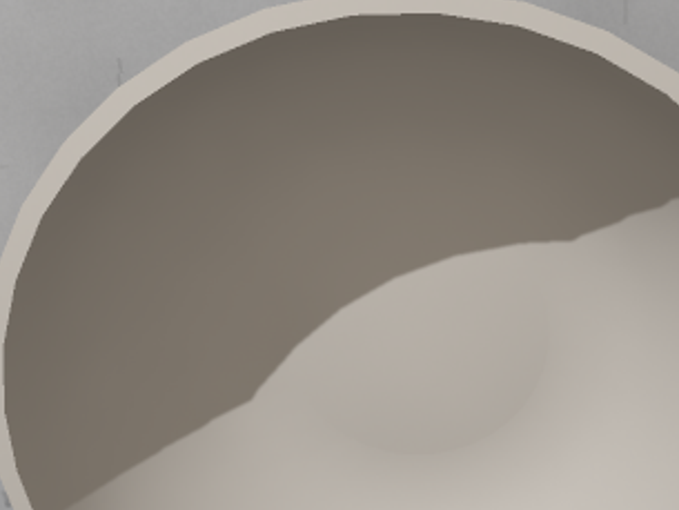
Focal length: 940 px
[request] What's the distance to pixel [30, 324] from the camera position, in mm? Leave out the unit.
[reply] 146
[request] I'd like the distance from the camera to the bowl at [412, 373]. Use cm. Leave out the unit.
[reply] 17.7
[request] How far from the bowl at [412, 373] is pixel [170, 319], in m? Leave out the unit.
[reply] 0.046
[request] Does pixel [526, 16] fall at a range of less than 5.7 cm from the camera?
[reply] no
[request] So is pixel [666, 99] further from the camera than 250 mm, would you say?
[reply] no
